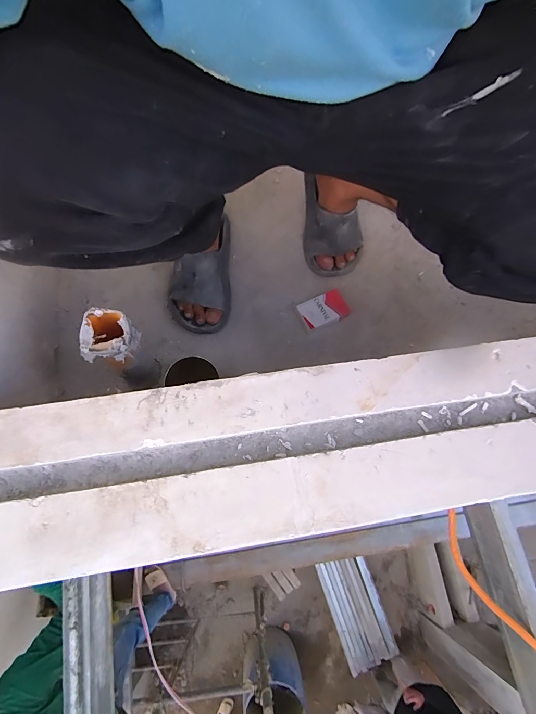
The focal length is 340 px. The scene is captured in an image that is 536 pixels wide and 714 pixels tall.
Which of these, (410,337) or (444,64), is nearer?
(444,64)

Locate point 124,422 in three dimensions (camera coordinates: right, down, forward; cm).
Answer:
(-13.7, 6.3, 31.3)

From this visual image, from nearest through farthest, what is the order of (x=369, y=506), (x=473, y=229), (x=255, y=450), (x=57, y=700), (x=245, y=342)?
(x=369, y=506) < (x=255, y=450) < (x=473, y=229) < (x=245, y=342) < (x=57, y=700)

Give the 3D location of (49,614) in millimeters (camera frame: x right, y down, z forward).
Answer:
(-1330, 1576, 1934)

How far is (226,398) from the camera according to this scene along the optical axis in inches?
12.80

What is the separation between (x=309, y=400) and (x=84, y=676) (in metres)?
1.010

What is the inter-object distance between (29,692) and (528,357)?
4.470 ft

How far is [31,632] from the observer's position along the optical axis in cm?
183.7

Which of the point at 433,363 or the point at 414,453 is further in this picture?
the point at 433,363

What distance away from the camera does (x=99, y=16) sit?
23.2cm

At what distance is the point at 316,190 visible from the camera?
25.26 inches

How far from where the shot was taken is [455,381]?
347 millimetres

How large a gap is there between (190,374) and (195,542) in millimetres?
243

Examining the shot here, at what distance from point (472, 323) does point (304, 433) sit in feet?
1.658

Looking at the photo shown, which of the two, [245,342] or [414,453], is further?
[245,342]

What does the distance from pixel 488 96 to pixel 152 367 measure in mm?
554

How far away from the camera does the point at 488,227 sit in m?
0.357

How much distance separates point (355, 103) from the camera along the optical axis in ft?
1.041

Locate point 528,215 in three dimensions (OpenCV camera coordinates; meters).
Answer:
(0.250, -0.135, 0.336)

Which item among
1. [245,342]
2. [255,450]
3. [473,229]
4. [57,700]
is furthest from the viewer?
[57,700]

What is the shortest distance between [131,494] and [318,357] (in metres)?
0.407

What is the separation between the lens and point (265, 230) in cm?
72.6

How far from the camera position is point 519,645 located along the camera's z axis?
3.199 ft
